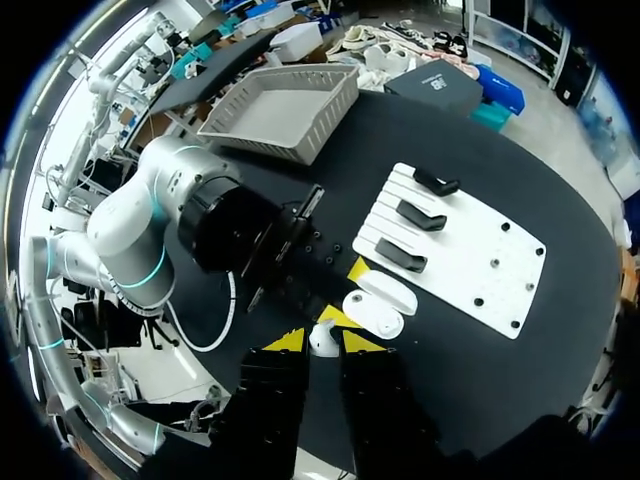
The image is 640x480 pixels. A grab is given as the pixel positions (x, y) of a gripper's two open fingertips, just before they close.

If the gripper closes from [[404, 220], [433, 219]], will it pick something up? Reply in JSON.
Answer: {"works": false, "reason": "too_narrow"}

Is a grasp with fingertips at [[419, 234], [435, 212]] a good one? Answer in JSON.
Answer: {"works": true}

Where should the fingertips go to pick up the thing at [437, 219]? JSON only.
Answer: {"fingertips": [[412, 233], [424, 207]]}

